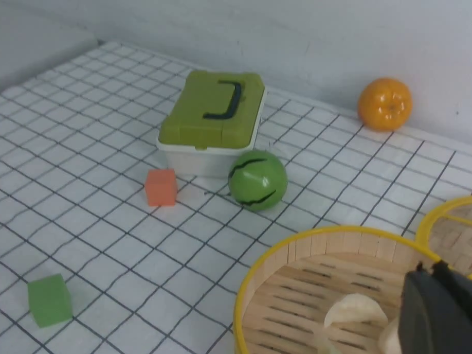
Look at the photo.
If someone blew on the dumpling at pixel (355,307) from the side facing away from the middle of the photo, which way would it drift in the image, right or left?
left
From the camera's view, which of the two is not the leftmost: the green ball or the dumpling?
the dumpling
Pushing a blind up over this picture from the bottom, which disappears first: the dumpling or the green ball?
the dumpling
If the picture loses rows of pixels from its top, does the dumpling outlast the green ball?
yes
